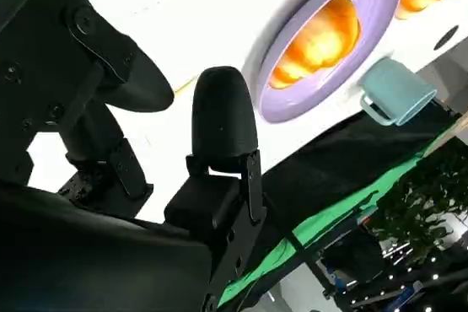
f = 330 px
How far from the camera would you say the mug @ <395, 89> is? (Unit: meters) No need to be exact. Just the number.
0.52
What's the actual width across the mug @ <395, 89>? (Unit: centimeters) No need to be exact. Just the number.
11
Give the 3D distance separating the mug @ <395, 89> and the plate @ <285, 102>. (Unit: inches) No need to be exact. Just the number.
9
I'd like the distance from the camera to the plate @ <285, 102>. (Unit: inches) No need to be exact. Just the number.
17
